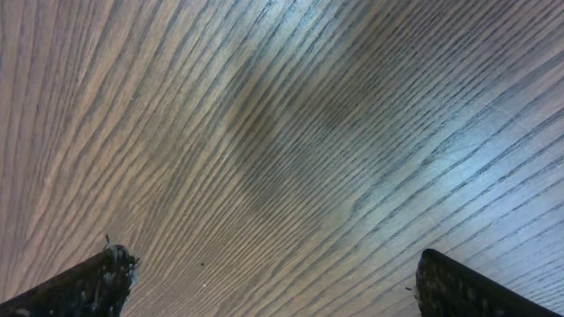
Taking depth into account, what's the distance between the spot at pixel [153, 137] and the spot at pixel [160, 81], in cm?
3.6 cm
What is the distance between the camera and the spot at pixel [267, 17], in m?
0.128 m
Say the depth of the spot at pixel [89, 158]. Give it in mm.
188 mm
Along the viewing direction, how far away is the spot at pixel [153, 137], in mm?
171 mm
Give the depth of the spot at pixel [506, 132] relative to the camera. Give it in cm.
13.2 cm
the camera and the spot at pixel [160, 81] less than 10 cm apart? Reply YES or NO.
NO
